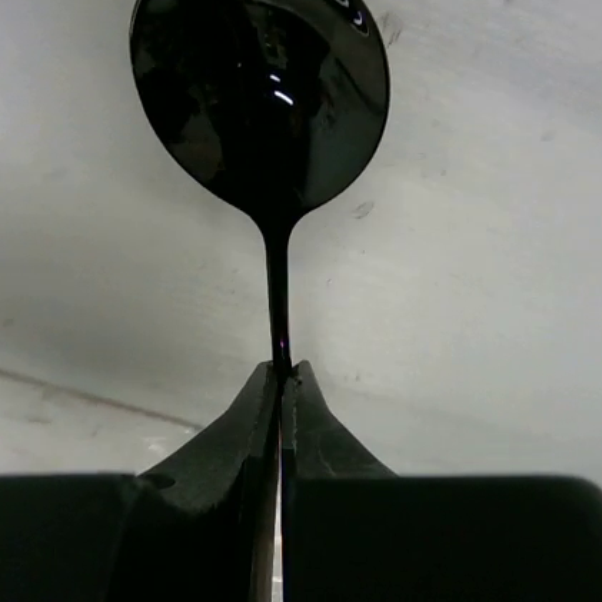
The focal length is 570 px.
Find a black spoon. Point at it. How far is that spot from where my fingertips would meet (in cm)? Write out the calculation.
Where the fingertips would meet: at (286, 373), depth ≈ 14.9 cm
Black spoon: at (260, 73), depth ≈ 10.6 cm
Ahead = object depth - fingertip depth = 10.6 - 14.9 = -4.3 cm
Right of the fingertips ≈ -0.3 cm
Down from the fingertips ≈ -6.2 cm
Straight-line distance = √(ahead² + right² + down²) = √((-4.3)² + (-0.3)² + (-6.2)²) = 7.6 cm
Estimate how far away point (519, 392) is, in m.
0.208
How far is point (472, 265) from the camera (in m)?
0.172
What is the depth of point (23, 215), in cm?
17.0
